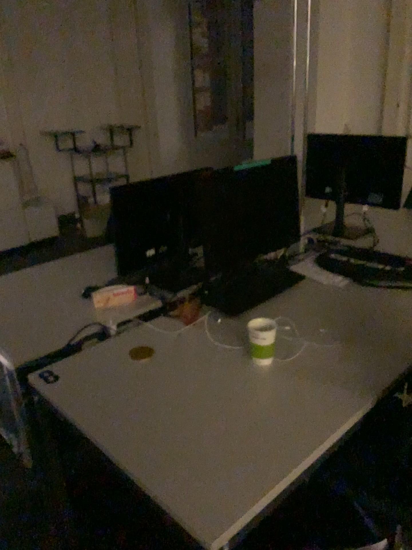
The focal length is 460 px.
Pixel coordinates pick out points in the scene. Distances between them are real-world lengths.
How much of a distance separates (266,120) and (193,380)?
2.49 meters

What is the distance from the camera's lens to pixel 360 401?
1198 millimetres

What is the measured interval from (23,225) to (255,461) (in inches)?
177

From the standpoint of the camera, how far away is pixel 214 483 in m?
0.96

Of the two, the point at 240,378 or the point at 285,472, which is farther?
the point at 240,378

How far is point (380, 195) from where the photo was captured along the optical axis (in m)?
2.36

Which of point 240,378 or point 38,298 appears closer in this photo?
point 240,378

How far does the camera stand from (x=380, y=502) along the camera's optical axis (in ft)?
4.58

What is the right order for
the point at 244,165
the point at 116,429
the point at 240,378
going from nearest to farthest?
the point at 116,429 → the point at 240,378 → the point at 244,165

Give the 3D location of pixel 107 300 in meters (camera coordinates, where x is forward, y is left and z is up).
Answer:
(1.83, 0.39, -0.13)

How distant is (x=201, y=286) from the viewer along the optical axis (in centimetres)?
183

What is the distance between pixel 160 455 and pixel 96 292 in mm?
957

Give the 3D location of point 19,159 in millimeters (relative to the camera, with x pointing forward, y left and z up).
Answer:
(4758, 1916, 1133)

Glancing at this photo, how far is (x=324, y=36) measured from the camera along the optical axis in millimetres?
3549

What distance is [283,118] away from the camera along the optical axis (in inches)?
132

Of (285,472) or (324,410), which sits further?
(324,410)

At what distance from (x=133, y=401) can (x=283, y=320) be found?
663 mm

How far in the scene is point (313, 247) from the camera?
237cm

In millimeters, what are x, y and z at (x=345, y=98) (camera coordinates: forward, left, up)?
(3883, -1182, 1431)

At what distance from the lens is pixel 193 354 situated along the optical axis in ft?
4.89

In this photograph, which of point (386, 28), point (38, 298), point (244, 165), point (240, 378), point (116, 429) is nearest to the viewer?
point (116, 429)

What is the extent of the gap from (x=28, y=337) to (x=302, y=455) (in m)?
1.06

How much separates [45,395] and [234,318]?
2.30 feet
